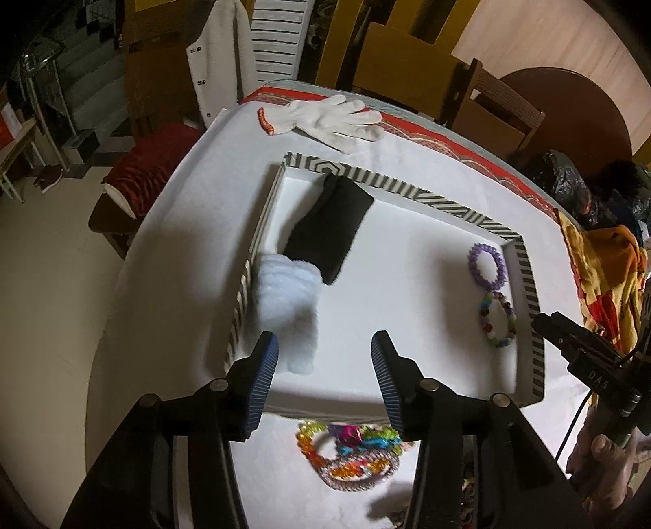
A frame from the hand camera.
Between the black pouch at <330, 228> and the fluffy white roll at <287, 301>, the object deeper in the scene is the black pouch.
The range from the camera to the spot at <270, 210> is 211 mm.
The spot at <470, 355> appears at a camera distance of 221 mm.
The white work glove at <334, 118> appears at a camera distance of 319 mm.
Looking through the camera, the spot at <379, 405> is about 183 mm away.
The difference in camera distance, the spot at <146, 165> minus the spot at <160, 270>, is 414 mm.
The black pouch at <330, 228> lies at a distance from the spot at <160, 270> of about 157 mm.
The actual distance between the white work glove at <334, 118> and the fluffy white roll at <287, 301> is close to 293 mm.
